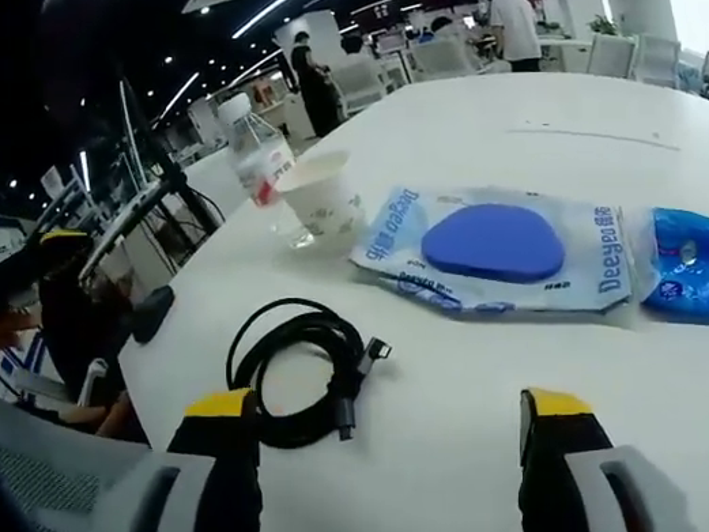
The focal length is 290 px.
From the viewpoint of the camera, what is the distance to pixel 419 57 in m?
2.022

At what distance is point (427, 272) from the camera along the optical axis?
207 millimetres

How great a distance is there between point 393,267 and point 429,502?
0.542 ft

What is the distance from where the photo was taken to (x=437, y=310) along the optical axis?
18.9 cm

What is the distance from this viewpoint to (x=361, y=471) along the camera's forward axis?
128mm

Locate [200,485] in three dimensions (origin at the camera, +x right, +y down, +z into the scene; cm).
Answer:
(-4.3, 5.7, 5.2)

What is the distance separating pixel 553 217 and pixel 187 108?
628.3cm

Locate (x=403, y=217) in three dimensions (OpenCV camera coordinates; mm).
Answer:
(44, -44, 254)

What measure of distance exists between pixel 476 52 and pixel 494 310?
2.586 m

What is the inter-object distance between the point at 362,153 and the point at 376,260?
1.018ft

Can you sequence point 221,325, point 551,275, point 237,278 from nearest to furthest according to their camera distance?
point 551,275 → point 221,325 → point 237,278

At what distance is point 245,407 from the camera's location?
94 millimetres

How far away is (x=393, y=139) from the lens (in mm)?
472

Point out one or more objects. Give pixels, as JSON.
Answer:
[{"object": "coiled cable", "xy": [302, 372]}]

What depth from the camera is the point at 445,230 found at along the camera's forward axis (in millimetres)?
225

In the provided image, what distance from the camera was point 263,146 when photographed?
0.251 meters

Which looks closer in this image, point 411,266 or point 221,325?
point 411,266

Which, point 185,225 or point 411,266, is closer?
point 411,266
